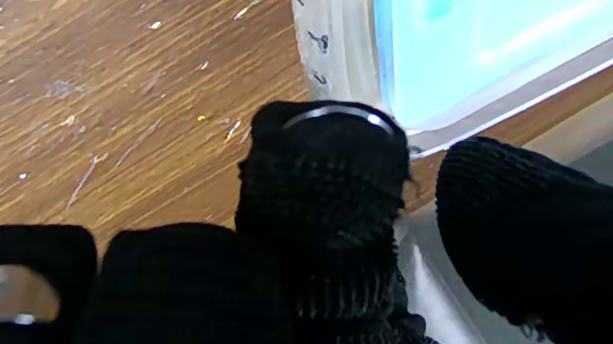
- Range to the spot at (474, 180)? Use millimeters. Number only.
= 90
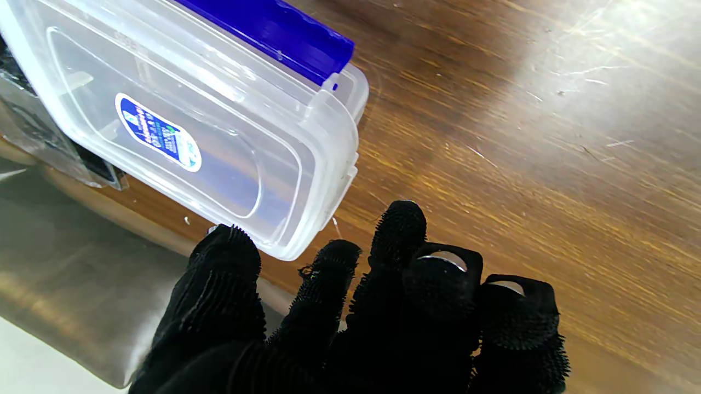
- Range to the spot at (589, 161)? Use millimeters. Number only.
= 154
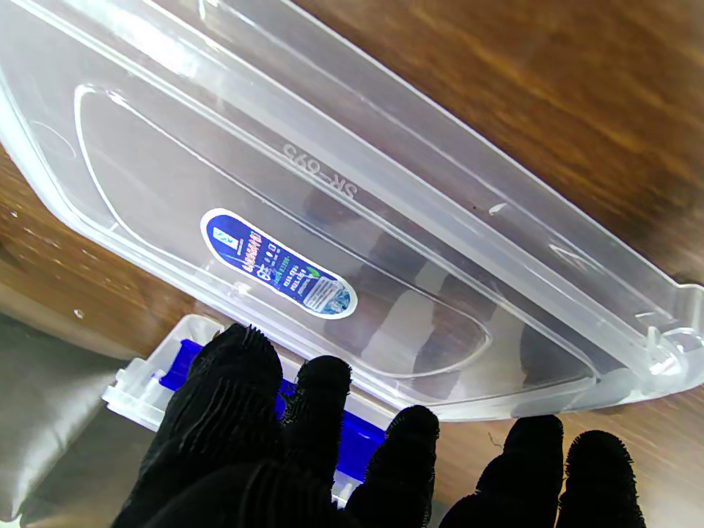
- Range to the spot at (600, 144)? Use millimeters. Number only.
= 66
